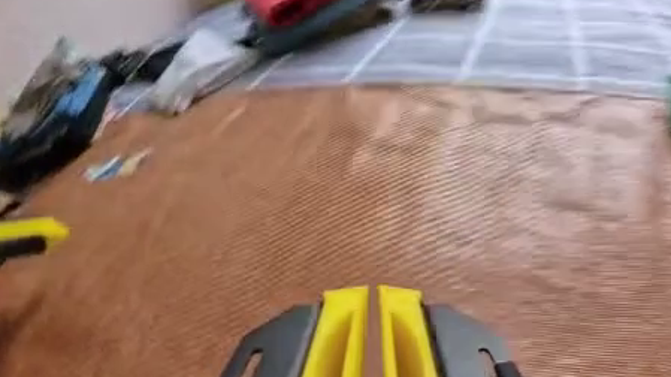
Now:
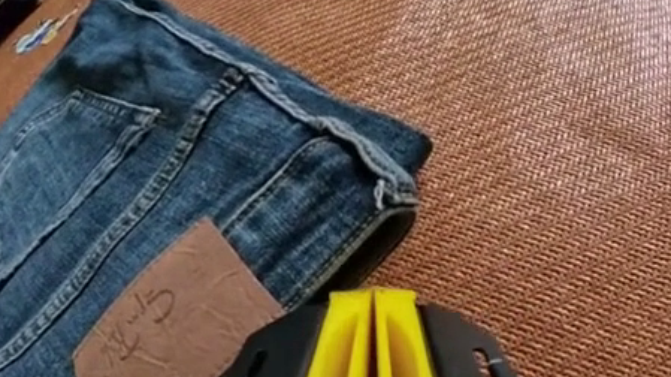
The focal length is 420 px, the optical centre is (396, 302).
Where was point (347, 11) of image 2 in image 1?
[395, 160]
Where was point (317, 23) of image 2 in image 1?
[379, 167]
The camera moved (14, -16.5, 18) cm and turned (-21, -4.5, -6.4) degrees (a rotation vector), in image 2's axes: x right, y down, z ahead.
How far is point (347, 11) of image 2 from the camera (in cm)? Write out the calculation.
Same point in image 1: (395, 160)
Lens distortion: too large to triangulate
Estimated depth ≈ 37.1 cm
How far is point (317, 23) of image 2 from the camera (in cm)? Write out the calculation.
Same point in image 1: (379, 167)
Lens distortion: too large to triangulate
Estimated depth ≈ 37.1 cm
